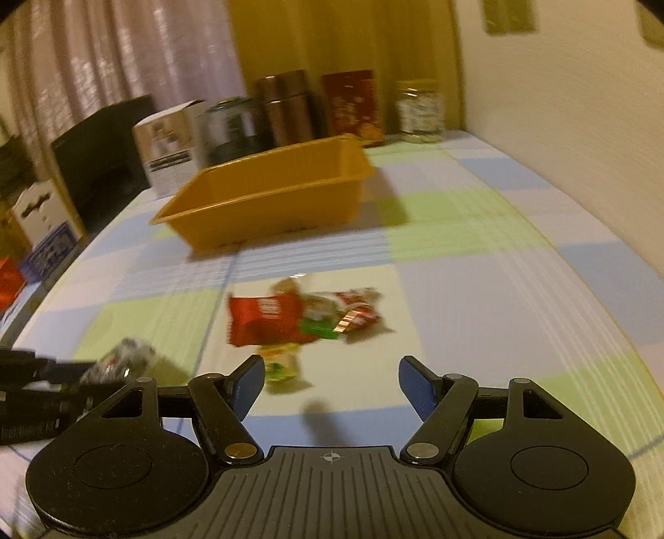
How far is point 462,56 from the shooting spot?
529mm

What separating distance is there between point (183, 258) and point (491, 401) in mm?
391

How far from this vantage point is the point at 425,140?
1.906 feet

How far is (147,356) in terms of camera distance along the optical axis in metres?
0.20

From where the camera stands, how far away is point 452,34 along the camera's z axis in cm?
50.2

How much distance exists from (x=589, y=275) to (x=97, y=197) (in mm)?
1195

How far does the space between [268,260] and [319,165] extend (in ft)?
0.75

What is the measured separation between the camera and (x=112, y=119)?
2.073ft

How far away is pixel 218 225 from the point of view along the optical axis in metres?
0.35

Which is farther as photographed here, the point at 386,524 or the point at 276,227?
the point at 276,227

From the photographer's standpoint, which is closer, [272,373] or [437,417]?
[437,417]

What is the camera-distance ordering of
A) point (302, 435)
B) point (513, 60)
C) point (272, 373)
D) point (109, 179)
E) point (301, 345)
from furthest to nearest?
point (109, 179) → point (513, 60) → point (301, 345) → point (272, 373) → point (302, 435)

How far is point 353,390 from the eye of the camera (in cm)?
19.2

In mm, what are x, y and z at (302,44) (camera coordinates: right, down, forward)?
(-63, -532, 527)

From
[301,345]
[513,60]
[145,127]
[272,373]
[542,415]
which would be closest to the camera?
[542,415]

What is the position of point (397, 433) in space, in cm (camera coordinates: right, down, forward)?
(3.8, 8.4, 16.3)

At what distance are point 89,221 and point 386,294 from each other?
42.82 inches

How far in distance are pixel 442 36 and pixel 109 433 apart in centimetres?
82.3

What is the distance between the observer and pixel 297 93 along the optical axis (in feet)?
1.74

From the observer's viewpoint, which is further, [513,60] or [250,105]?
[250,105]

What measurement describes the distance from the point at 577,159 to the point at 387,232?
1.007ft

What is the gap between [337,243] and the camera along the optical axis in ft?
1.09

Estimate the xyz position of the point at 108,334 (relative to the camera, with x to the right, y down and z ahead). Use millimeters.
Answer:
(-244, 52, 275)
